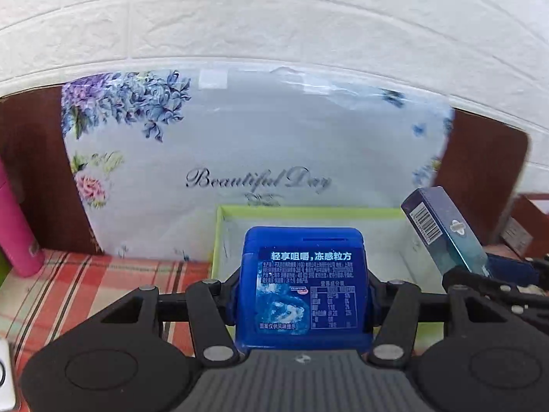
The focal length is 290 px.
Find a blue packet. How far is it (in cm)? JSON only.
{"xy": [303, 296], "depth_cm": 11.0}
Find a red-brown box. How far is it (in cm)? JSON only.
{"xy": [544, 224], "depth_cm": 39.4}
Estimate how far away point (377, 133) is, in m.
0.326
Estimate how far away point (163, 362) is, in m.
0.052
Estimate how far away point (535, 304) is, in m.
0.111
